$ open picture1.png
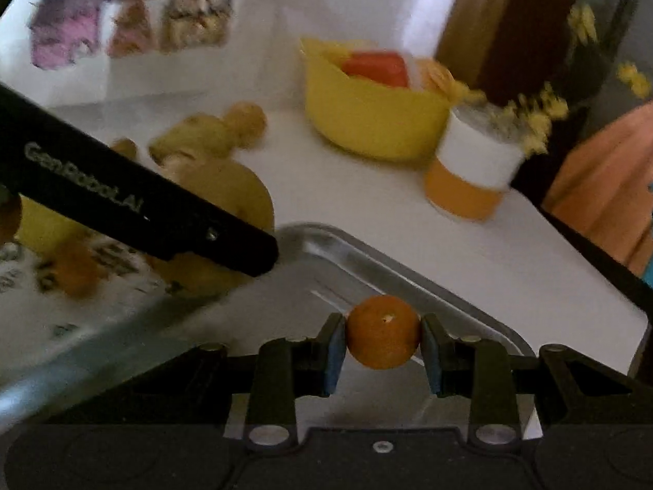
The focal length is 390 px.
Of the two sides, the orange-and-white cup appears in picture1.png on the right.
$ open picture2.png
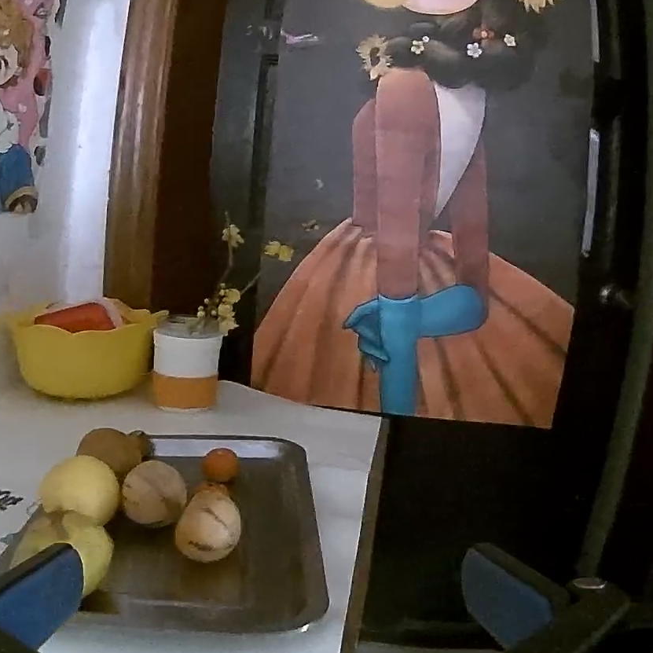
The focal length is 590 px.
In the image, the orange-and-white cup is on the left.
